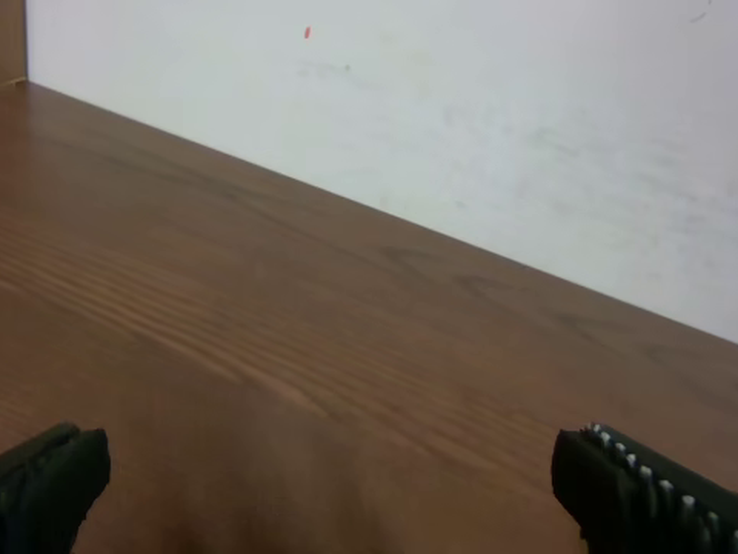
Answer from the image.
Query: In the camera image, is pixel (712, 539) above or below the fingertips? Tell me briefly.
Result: In the camera image, pixel (712, 539) is below the fingertips.
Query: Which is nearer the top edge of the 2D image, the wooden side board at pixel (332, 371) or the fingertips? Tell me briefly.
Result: The wooden side board at pixel (332, 371) is nearer the top of the 2D image than the fingertips.
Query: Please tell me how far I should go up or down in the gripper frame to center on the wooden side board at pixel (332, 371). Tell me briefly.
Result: The gripper should go 14.7 cm down.
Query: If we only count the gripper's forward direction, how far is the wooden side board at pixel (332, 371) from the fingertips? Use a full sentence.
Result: Projected onto the approach axis, the distance from the fingertips to the wooden side board at pixel (332, 371) comes to 22.2 cm.
